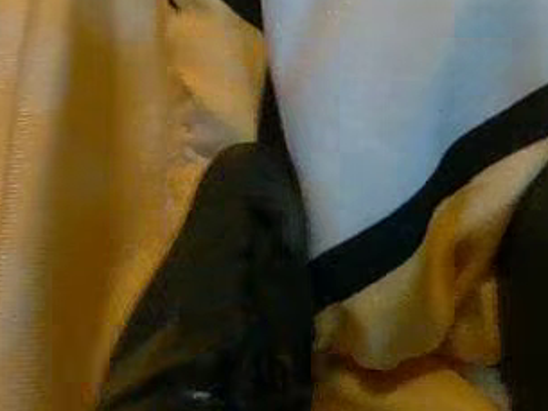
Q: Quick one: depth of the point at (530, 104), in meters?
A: It's about 0.083 meters away.
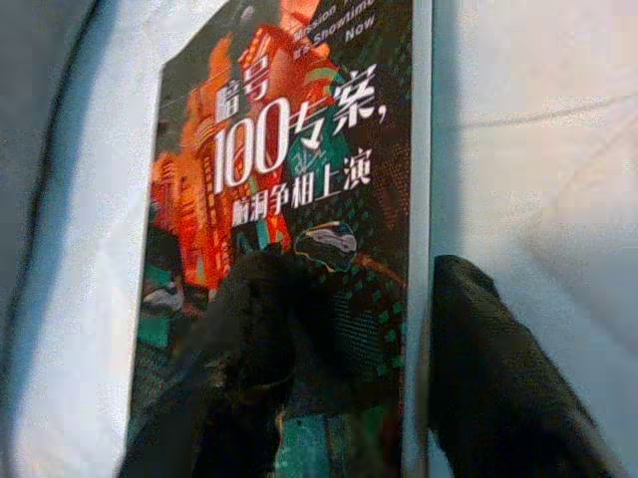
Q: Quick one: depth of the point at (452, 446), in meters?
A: It's about 0.071 meters away.
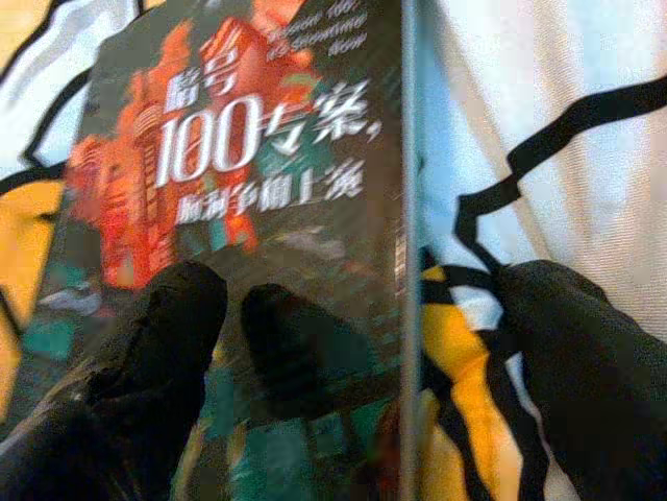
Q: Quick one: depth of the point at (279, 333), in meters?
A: It's about 0.102 meters away.
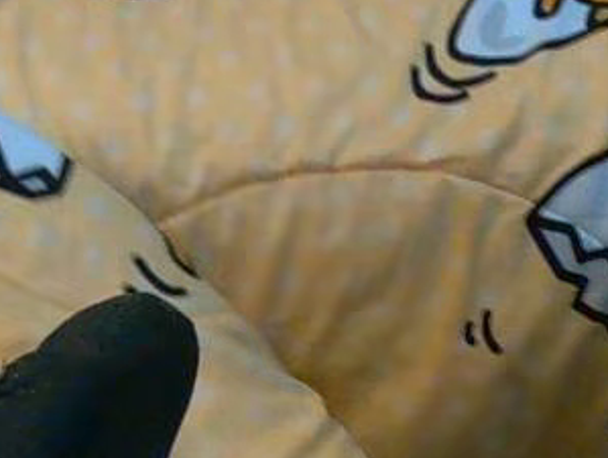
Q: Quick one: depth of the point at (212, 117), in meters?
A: It's about 0.429 meters away.
